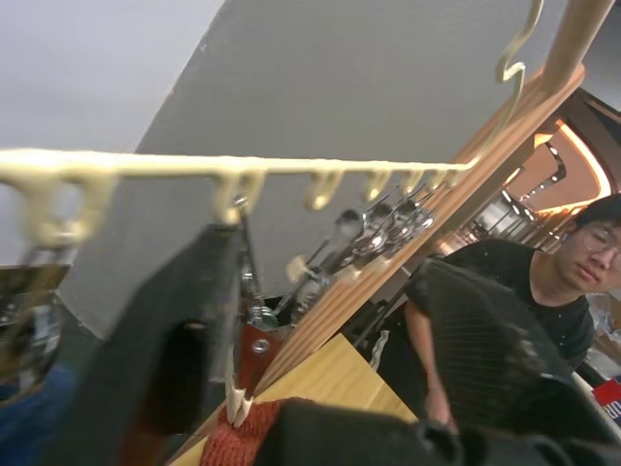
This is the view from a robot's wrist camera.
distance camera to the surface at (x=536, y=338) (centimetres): 6.9
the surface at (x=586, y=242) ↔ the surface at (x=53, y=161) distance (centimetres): 96.7
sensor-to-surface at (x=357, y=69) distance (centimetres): 66.1
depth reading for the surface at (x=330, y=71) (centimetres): 69.3
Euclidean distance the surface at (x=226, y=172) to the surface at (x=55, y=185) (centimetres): 3.8
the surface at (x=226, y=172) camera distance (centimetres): 9.1
